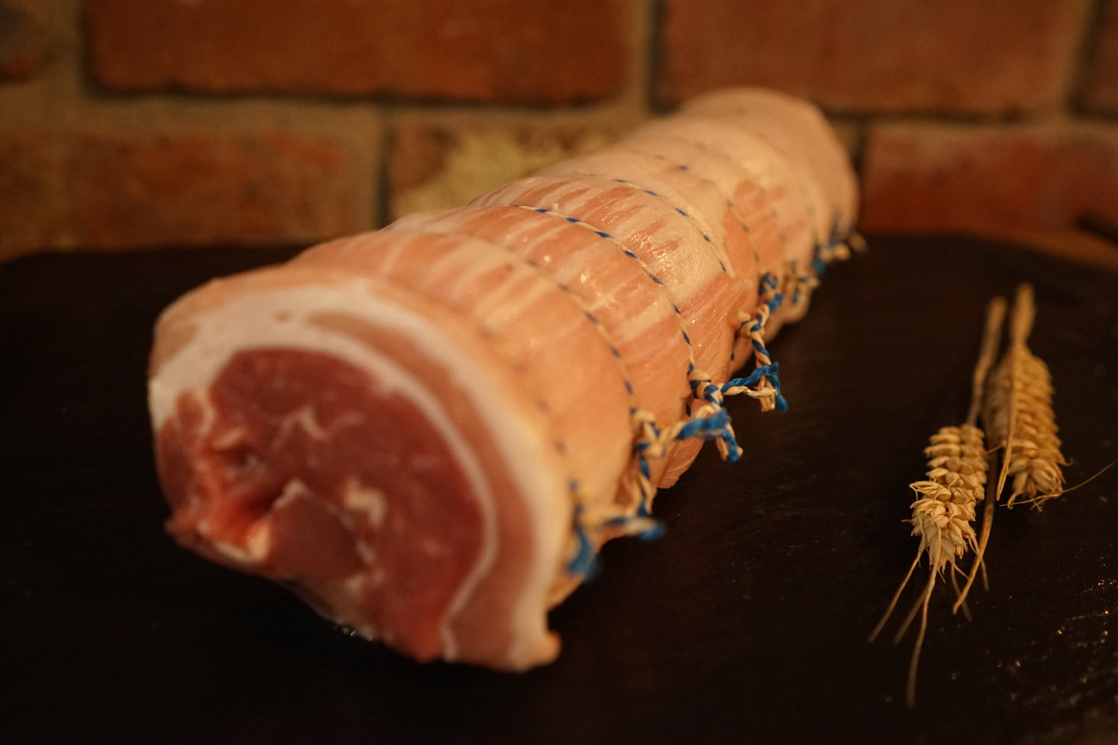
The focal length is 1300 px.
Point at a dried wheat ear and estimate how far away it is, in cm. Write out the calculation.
Position in the image: (949, 496)
Edge pixels: (908, 700), (998, 298)
Size in pixels = √((998 − 908)² + (700 − 298)²) = 412 px
Physical size ≈ 12.3 cm
Distance = focal length × physical size ÷ size in pixels = 1300 × 12.3 ÷ 412 = 38.8 cm
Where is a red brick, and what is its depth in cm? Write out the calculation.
Position in the image: (862, 28)
Edge pixels: (665, 9), (1067, 47)
Size in pixels = √((1067 − 665)² + (47 − 9)²) = 404 px
Physical size ≈ 22.2 cm
Distance = focal length × physical size ÷ size in pixels = 1300 × 22.2 ÷ 404 = 71.4 cm
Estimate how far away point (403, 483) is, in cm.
31.3
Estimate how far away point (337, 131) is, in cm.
65.1
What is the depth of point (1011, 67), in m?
0.751
